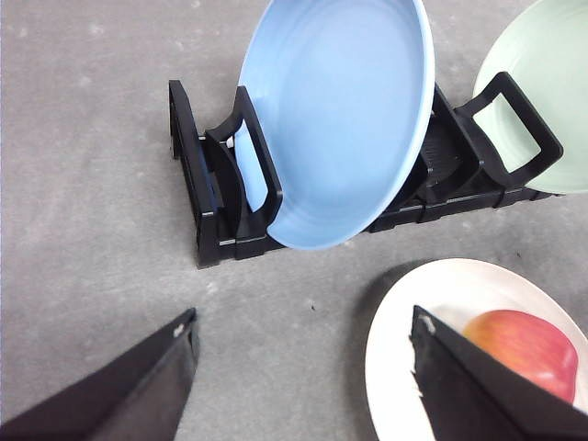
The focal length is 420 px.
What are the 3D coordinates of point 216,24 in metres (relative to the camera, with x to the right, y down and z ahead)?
(-0.102, -0.223, 0.479)

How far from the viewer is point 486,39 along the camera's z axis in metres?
0.588

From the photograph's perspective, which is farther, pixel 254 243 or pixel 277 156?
pixel 277 156

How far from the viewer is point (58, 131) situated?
0.359 m

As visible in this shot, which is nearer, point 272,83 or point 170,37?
point 272,83

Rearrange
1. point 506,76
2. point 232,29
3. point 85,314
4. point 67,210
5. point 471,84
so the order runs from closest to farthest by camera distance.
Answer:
1. point 85,314
2. point 67,210
3. point 506,76
4. point 232,29
5. point 471,84

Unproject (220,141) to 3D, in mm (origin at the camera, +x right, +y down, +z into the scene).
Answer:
(-74, -68, 359)

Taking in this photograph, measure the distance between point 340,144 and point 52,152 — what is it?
0.239 m

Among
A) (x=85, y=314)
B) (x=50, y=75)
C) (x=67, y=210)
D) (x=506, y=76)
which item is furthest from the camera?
(x=506, y=76)

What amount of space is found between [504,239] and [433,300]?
0.395 feet

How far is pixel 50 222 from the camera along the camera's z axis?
31.8 centimetres

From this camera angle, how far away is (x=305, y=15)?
1.063ft

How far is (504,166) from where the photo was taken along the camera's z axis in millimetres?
429

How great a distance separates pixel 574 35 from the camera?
40.9 centimetres

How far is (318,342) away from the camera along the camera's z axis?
1.052 ft

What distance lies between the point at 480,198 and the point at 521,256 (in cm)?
6.9

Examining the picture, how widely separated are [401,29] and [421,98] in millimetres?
52

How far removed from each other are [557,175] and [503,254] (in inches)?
3.63

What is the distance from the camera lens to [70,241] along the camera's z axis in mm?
314

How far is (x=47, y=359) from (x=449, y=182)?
1.136 feet

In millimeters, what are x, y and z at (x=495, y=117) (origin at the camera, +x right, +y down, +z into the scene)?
(201, -109, 445)

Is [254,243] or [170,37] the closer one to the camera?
[254,243]

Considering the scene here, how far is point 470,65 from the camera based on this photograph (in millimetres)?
549
